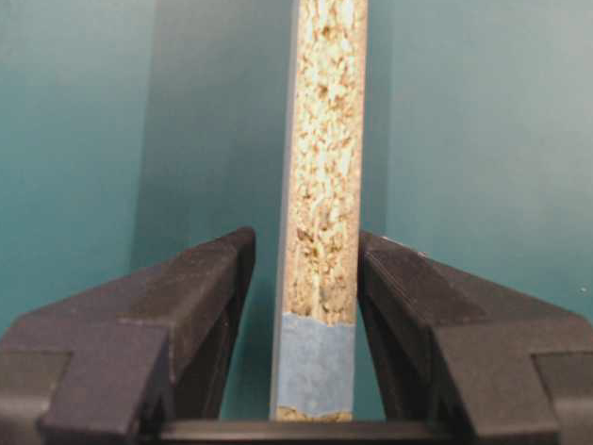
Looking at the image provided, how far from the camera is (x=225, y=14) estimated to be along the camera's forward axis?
182 mm

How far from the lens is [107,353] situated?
3.03 inches

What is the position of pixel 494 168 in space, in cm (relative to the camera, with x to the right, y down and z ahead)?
(6.0, -1.7, 18.3)

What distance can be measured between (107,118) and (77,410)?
4.87 inches

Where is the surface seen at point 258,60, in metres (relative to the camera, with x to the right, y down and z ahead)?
(-0.011, -0.049, 0.181)

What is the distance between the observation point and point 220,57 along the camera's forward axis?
18.1cm

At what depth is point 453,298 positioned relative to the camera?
9.3cm

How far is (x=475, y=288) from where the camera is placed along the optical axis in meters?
0.098

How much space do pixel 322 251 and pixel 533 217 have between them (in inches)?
3.57

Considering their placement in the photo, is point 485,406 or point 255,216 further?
point 255,216

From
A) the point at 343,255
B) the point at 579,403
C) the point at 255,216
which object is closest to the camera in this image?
the point at 579,403

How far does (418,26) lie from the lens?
0.186 metres

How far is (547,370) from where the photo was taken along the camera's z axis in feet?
0.246

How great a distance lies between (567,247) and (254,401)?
10.4 cm

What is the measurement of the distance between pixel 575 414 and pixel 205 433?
0.044m

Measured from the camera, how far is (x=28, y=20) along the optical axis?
0.179 meters

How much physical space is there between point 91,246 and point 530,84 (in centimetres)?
14.2

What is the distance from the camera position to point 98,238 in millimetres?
173

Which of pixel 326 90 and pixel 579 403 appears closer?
pixel 579 403

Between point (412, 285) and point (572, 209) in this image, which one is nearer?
point (412, 285)

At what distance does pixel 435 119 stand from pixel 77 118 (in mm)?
107

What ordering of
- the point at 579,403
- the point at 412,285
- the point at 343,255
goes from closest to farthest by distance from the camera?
the point at 579,403
the point at 412,285
the point at 343,255

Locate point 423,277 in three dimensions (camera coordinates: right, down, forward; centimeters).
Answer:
(2.2, 1.0, 10.6)
